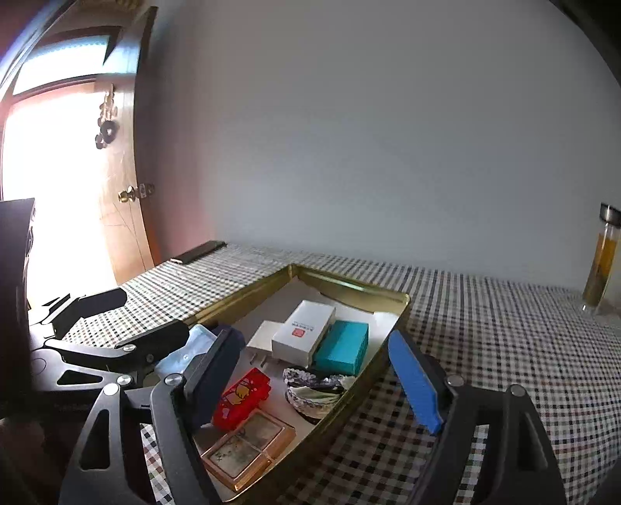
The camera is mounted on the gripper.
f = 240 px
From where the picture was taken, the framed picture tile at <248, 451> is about 0.133 meters away.
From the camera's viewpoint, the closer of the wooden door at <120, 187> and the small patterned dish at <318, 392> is the small patterned dish.
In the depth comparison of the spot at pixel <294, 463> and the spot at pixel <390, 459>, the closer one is the spot at pixel <294, 463>.
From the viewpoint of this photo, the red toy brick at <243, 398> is 0.168 meters away.
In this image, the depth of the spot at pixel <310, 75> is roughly 0.411 meters.
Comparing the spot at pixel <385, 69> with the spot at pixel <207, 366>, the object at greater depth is the spot at pixel <385, 69>.
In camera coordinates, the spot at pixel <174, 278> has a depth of 0.476 meters.
